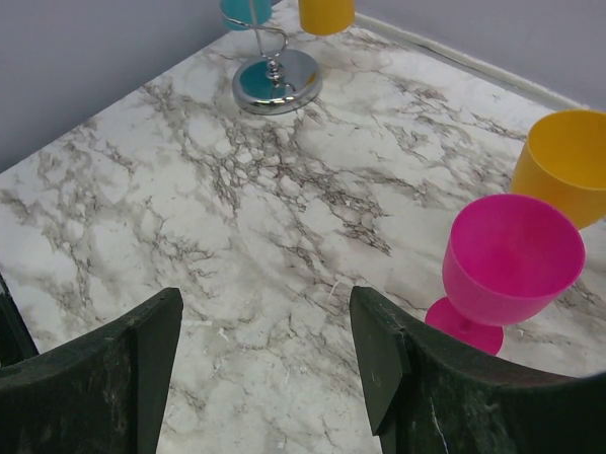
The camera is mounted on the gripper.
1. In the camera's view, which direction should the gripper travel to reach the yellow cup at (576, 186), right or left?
Right
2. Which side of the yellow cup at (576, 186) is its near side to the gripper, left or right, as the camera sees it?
Left
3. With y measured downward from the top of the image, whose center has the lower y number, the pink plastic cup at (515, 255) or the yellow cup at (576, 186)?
The yellow cup
